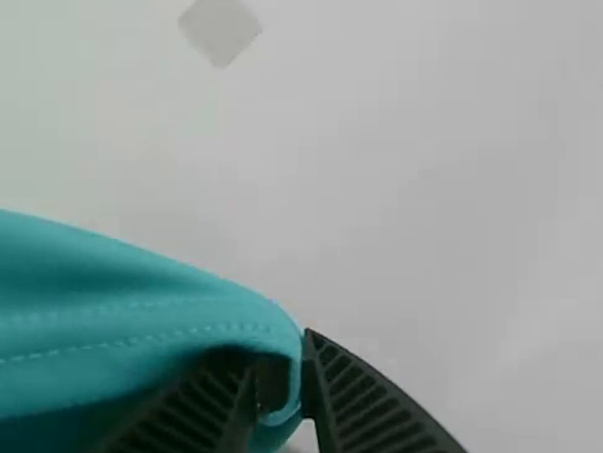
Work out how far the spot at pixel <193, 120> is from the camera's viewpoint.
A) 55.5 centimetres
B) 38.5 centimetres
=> A) 55.5 centimetres
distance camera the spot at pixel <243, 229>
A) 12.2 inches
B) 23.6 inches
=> B) 23.6 inches
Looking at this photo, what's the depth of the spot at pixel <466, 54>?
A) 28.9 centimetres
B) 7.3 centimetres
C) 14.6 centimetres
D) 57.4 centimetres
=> D) 57.4 centimetres
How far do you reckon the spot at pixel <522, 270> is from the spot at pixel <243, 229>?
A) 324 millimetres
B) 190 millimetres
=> A) 324 millimetres
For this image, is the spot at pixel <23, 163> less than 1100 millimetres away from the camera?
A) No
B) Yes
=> B) Yes
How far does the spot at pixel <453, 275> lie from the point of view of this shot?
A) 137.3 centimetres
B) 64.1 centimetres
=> B) 64.1 centimetres
